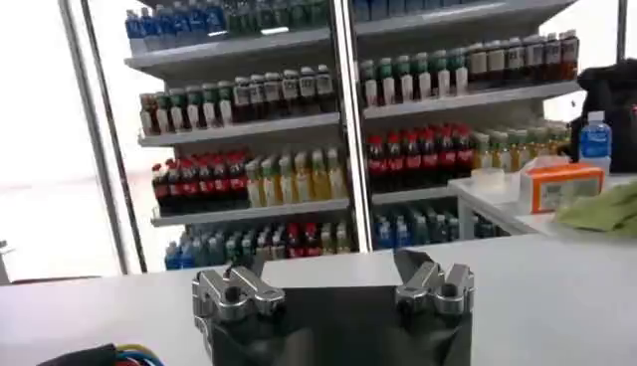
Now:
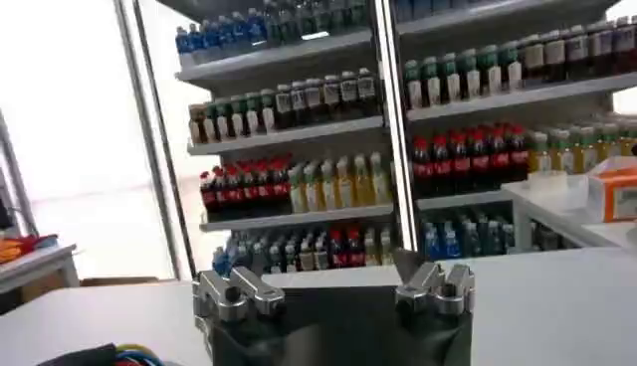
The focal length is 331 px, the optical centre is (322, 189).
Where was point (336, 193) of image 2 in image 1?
[294, 187]
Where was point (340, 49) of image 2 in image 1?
[299, 45]
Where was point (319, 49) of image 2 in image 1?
[279, 43]
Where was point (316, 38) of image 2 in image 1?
[275, 32]
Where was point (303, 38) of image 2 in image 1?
[262, 31]
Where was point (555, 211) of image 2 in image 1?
[495, 205]
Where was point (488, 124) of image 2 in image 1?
[437, 124]
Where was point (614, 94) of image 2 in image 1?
[544, 102]
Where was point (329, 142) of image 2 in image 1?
[287, 137]
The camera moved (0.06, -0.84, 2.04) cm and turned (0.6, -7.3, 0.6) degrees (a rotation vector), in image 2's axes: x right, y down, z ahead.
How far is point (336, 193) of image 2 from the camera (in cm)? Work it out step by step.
Same point in image 1: (294, 187)
Lens distortion: small
Without the rotation = (294, 187) rotated by (-0.6, 7.3, -0.6) degrees = (336, 191)
Shift in y = 191 - 193 = -2 px, too small to triangulate
Depth by eye ≈ 141.5 cm
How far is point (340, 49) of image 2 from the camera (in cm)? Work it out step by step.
Same point in image 1: (299, 45)
Lens distortion: small
Without the rotation = (299, 45) rotated by (-0.6, 7.3, -0.6) degrees = (340, 49)
Shift in x = 340 - 340 = 0 px, too small to triangulate
Depth by eye ≈ 140.2 cm
